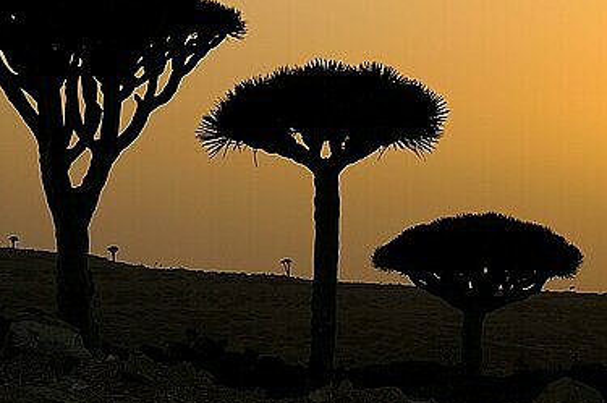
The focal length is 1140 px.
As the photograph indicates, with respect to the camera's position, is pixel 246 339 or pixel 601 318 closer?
pixel 246 339

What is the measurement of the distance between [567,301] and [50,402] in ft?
135

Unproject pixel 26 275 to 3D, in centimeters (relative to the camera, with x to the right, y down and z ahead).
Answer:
(-1057, 284, 4442)

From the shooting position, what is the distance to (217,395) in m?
13.2

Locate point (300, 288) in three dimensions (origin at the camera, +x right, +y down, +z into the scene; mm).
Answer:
(-133, 3797, 49799)

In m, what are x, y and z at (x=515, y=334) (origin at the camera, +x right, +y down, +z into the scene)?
(6.60, 4.14, 35.36)

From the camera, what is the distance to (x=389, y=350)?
99.5 ft

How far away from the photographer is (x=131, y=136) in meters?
21.4

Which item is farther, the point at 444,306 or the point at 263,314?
the point at 444,306

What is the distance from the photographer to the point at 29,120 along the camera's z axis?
21272 mm

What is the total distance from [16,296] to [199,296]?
27.4 feet

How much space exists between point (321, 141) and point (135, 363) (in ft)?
27.0

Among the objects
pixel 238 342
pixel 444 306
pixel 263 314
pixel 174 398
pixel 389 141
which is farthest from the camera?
pixel 444 306

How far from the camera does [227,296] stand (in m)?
42.6

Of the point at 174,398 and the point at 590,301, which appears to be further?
the point at 590,301

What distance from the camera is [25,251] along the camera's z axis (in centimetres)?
5803

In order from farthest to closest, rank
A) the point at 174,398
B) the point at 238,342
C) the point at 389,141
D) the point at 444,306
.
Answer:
the point at 444,306
the point at 238,342
the point at 389,141
the point at 174,398

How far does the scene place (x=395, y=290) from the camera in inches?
2221

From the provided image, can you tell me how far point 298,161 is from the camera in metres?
21.3

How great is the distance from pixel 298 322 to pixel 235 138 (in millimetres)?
13417

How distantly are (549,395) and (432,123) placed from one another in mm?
10480

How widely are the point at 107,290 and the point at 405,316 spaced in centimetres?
1111

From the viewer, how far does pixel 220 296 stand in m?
42.4
